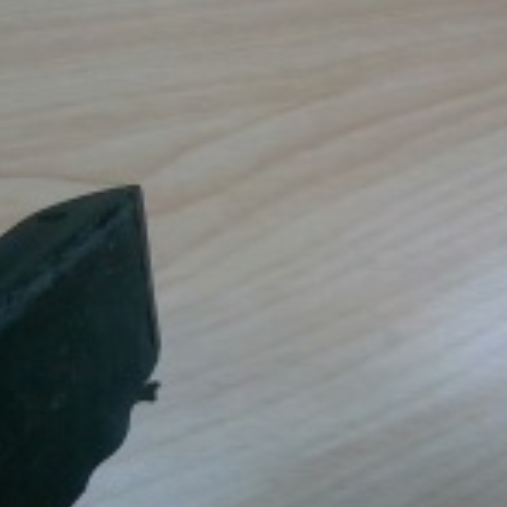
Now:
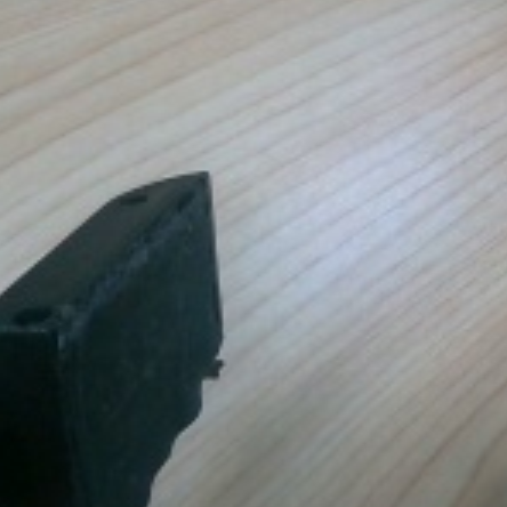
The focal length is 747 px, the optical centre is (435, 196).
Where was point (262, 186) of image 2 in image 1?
out of view
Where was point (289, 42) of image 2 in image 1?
out of view
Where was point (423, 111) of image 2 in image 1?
out of view
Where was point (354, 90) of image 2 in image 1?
out of view
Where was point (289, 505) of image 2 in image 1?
out of view
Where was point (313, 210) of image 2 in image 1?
out of view
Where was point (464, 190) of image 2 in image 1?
out of view
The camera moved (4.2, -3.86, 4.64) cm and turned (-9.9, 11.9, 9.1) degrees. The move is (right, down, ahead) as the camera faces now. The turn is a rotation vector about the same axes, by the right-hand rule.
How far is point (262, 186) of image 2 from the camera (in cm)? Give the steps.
Match in image 1: out of view, so can't triangulate
Depth by eye ≈ 14.4 cm
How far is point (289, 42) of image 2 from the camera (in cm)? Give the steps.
Match in image 1: out of view, so can't triangulate
Depth by eye ≈ 16.9 cm
